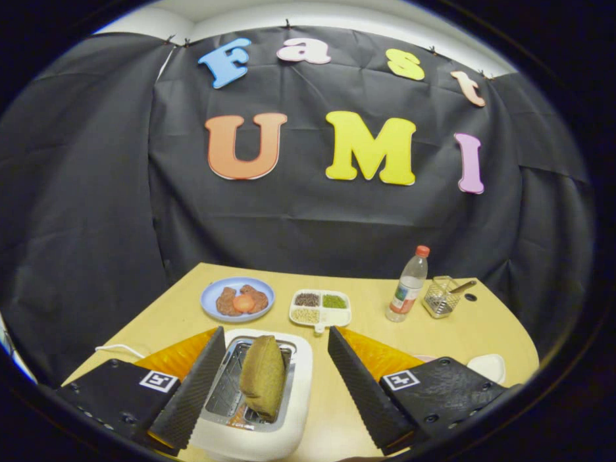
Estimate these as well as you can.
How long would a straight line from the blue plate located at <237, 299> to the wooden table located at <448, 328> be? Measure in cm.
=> 60.1 centimeters
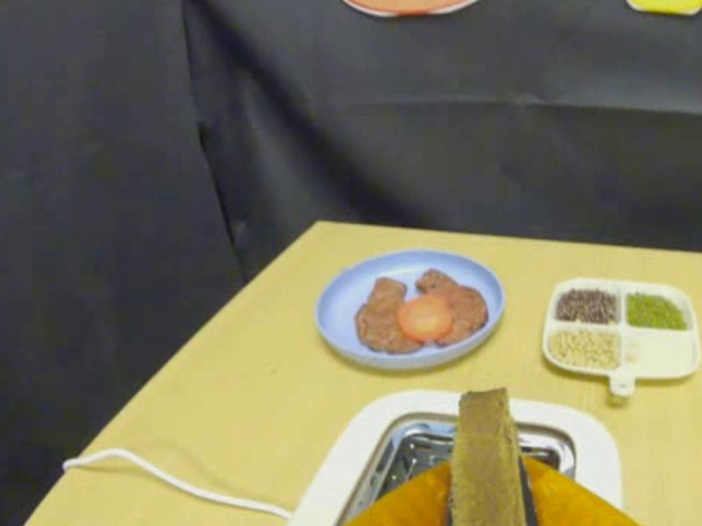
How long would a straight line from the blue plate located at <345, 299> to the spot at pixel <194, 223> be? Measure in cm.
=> 41.2 centimeters
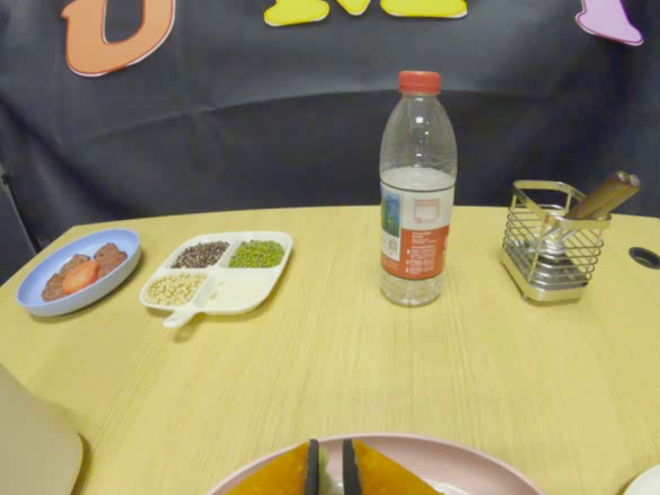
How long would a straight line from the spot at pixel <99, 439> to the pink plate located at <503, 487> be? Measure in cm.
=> 29.1 centimeters
